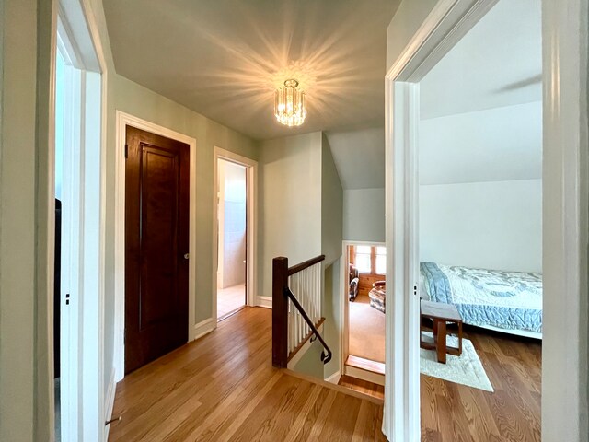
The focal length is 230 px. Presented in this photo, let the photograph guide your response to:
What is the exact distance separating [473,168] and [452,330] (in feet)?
8.26

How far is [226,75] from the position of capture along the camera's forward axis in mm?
1903

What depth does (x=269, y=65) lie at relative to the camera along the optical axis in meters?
1.79

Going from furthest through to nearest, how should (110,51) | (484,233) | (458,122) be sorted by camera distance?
(484,233)
(458,122)
(110,51)

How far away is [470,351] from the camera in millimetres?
2465

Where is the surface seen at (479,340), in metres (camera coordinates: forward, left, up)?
(2.76, -2.20, -1.41)

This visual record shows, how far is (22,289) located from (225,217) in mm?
4536

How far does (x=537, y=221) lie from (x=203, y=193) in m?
5.06

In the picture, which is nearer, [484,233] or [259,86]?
[259,86]

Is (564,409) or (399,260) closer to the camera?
(564,409)

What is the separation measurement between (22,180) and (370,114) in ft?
9.33

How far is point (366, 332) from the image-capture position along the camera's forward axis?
18.8 ft

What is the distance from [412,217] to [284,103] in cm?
136

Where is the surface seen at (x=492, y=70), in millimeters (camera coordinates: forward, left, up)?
(1893, -1611, 1222)

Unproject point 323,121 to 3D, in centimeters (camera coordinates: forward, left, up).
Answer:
(287, -36, 123)

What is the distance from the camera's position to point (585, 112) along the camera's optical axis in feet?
1.50

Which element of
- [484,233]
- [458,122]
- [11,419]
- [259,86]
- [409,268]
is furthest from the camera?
[484,233]

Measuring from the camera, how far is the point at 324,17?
1.34 meters

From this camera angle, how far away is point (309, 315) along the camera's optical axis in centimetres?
319

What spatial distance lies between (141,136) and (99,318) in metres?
1.53

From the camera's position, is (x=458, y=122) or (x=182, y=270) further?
(x=458, y=122)

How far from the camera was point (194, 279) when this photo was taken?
2557mm

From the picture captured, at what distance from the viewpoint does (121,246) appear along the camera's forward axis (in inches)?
75.1
